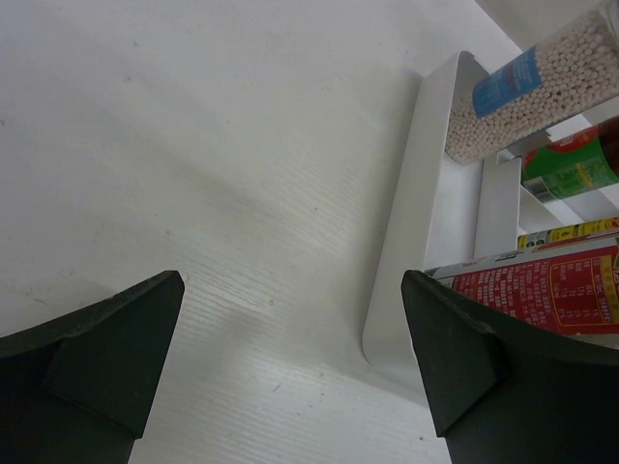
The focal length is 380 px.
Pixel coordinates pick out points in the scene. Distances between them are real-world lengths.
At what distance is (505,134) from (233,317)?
0.251m

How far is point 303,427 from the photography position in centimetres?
20.3

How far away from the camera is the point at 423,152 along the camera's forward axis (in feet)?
0.904

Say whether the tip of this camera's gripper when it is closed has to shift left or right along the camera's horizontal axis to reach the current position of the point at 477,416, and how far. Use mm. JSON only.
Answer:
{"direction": "right", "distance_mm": 45}

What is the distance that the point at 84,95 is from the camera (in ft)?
0.622

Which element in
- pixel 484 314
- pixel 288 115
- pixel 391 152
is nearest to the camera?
pixel 484 314

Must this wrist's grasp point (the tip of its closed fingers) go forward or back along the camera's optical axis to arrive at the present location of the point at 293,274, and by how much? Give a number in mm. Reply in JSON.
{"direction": "forward", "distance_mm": 75}

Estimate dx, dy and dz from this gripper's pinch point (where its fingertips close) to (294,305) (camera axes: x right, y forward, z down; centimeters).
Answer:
(0.0, 7.0, 2.3)

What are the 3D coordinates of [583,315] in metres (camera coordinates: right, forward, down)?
(0.120, 0.159, 0.033)

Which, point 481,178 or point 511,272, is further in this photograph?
point 481,178

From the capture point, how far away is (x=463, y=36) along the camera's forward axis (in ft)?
1.342

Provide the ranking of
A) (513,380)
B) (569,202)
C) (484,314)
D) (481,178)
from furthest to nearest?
(569,202), (481,178), (484,314), (513,380)

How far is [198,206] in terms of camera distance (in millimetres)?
206

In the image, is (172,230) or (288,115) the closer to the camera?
(172,230)

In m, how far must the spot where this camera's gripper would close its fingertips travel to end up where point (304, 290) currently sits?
0.078

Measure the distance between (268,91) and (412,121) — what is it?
132 mm

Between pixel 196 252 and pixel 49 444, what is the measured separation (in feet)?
0.417

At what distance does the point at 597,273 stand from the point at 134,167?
0.219 metres

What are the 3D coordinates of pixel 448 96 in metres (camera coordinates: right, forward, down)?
(0.111, 0.284, -0.107)

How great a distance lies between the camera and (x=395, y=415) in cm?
23.6

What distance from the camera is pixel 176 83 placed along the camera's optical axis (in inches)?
8.56

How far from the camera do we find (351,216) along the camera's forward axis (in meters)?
0.259

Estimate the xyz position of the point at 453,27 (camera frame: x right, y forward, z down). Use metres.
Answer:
(0.162, 0.402, -0.226)

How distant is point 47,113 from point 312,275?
0.161 m

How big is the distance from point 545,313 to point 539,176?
214 mm

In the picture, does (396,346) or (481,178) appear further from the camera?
(481,178)

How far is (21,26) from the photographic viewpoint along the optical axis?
0.183m
